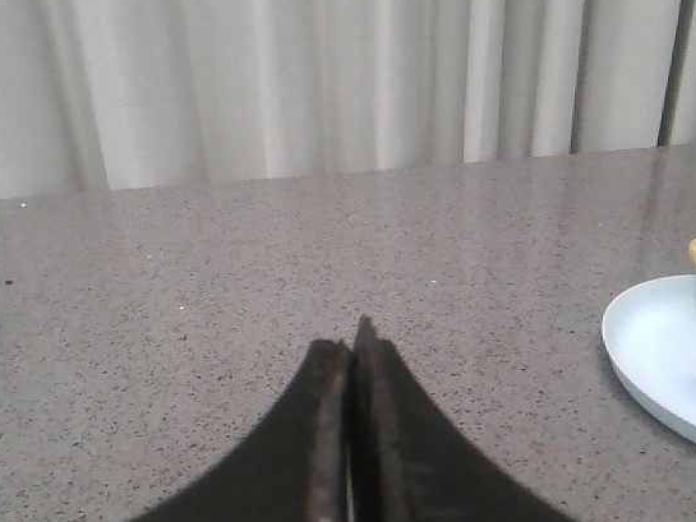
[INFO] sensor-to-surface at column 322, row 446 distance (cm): 7.7
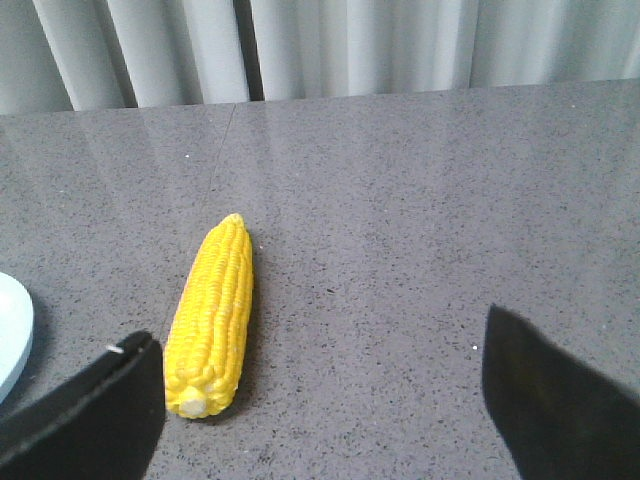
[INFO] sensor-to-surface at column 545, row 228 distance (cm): 42.0
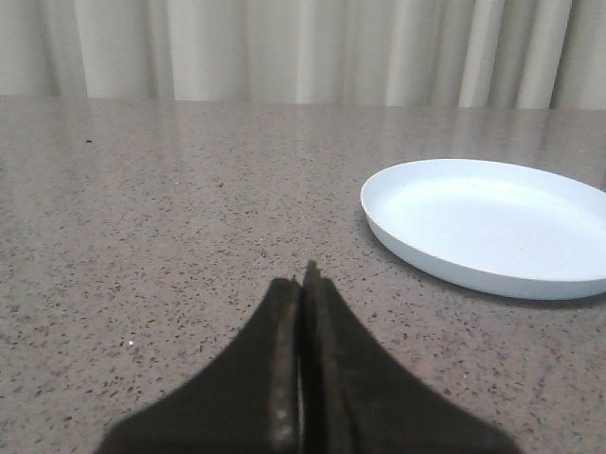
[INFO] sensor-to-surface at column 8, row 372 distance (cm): 20.0
